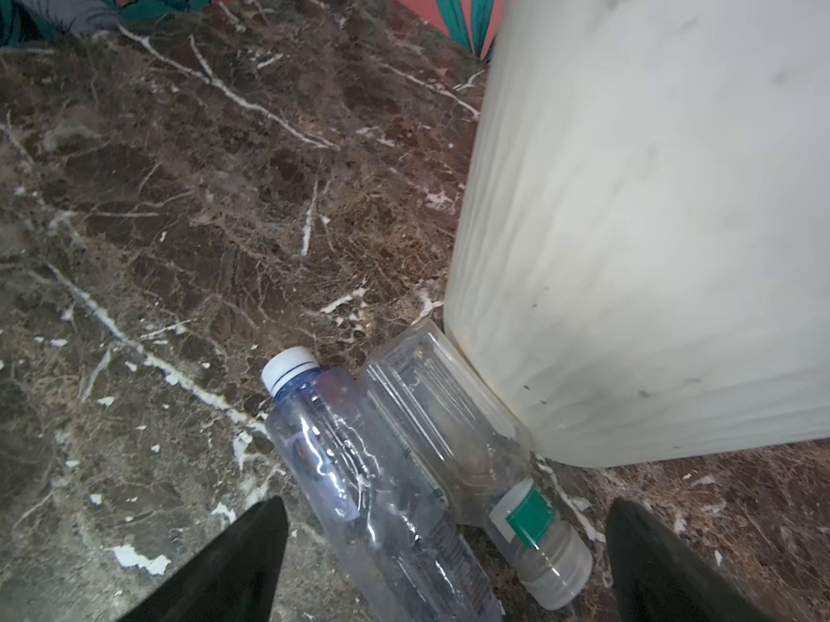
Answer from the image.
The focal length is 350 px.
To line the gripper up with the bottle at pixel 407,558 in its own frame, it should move 16 mm to the left and 83 mm down.
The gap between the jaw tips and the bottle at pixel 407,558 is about 94 mm.
